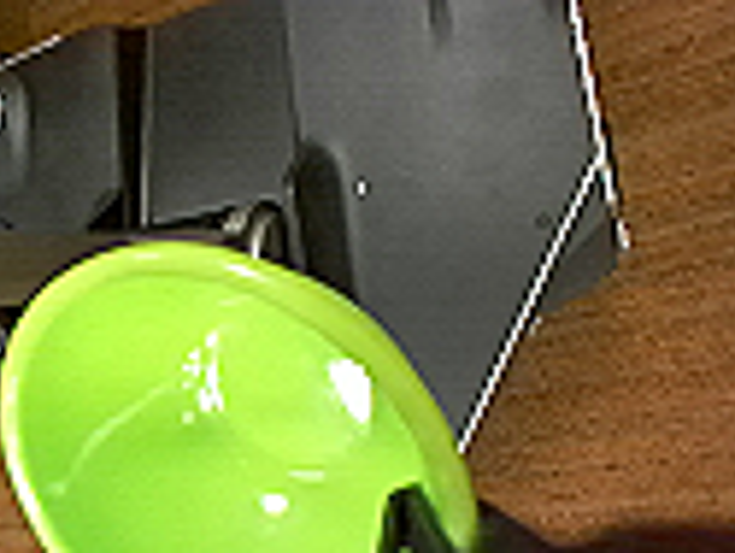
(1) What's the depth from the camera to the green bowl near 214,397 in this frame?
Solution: Around 16.7 centimeters.
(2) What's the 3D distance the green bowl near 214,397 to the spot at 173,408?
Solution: Around 1.3 centimeters.
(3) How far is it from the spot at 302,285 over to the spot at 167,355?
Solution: Around 6.3 centimeters.
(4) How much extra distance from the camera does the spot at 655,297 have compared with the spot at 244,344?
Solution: Around 47.4 centimeters.
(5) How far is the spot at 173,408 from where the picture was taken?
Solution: Around 16.4 centimeters.
